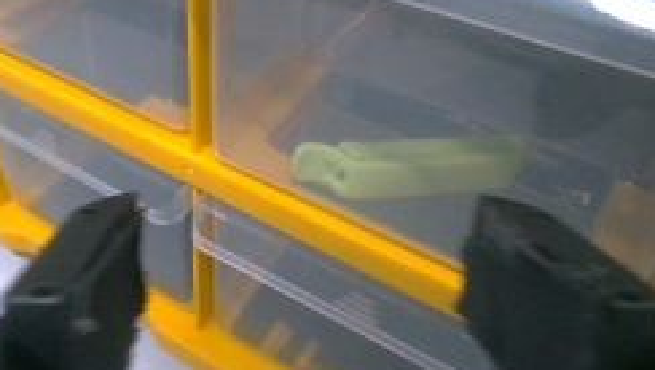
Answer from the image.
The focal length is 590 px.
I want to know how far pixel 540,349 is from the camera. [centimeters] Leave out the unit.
8.4

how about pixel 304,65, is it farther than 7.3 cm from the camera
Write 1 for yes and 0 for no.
1

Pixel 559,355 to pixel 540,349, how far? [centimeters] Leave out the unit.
0.4

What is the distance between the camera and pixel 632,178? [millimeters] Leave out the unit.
118

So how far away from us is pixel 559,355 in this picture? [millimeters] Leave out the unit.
80

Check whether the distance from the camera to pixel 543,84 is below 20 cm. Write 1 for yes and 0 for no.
1

